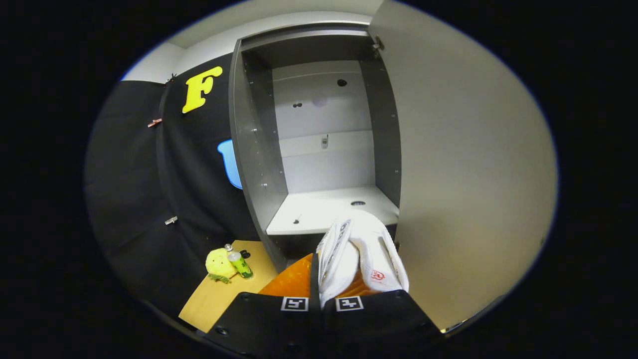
- Is the small green bottle seen at column 240, row 263 farther from the camera than the shoe cabinet seen at column 258, row 165? Yes or no?
- Yes
- How far off is the pale shelf seen at column 324, row 212 from whoever took this picture (cm)?
- Approximately 43 cm
- the depth at the yellow plush toy seen at column 219, row 264 (cm)?
- Approximately 47 cm
- Measure the straight-line distance from the shoe cabinet seen at column 258, row 165 to the yellow plush toy seen at column 219, row 264. In cm, please.
- Approximately 50 cm
- Can you tell how far the point at column 263, row 139 is from the camera (cm)?
- Approximately 41 cm
- Depth check: is the point at column 269, row 189 in front of the point at column 377, row 168 from the camera's point of view? Yes or no?
- Yes
